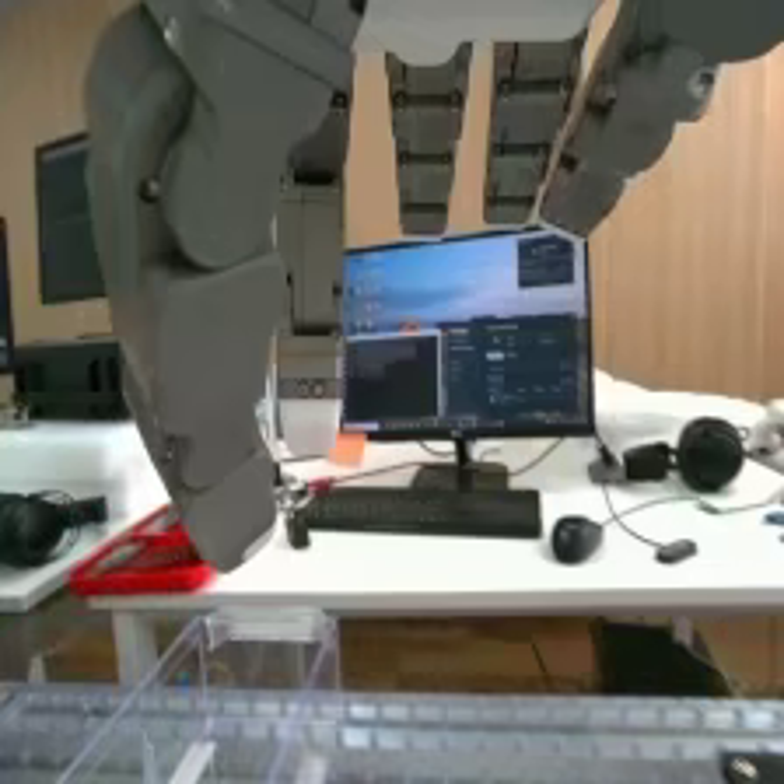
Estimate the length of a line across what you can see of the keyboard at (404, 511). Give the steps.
True size ≈ 43.4 cm
Edges: (302, 508), (540, 515)
Size in pixels = √((540 - 302)² + (515 - 508)²) = 238 px
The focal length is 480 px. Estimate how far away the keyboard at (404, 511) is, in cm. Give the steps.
Depth = focal length × true size / size in pixels = 480 × 43.4 / 238 = 87.5 cm
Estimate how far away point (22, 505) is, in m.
0.786
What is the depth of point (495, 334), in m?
0.981
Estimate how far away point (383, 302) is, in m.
1.046
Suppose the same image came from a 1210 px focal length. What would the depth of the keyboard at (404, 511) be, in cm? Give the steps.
Depth = focal length × true size / size in pixels = 1210 × 43.4 / 238 = 220.6 cm
